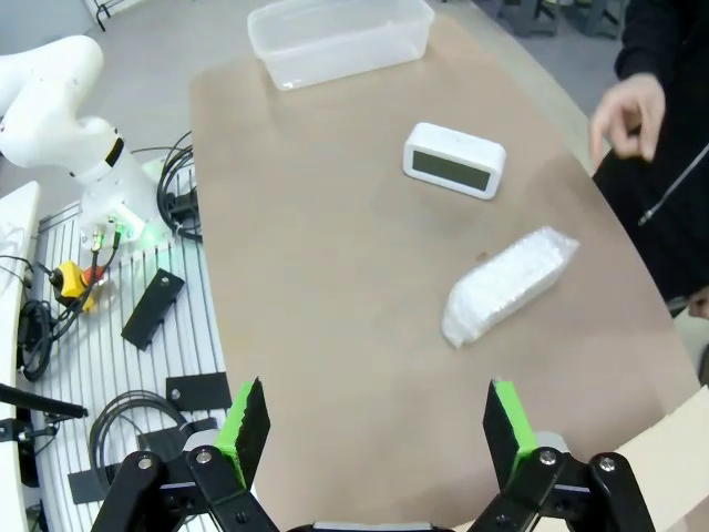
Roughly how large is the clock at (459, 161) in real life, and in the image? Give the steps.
True size: about 13.4 cm
Edges: (404, 145), (501, 174)
Apparent size = sqrt((501 - 404)^2 + (174 - 145)^2) = 101 px
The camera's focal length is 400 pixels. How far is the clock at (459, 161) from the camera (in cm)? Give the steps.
Distance = focal length * true size / apparent size = 400 * 13.4 / 101 = 53.1 cm
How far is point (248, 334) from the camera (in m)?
0.492
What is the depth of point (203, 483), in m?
0.084
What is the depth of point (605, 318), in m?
0.457
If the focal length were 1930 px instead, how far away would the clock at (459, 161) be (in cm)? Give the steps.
Distance = focal length * true size / apparent size = 1930 * 13.4 / 101 = 256.1 cm
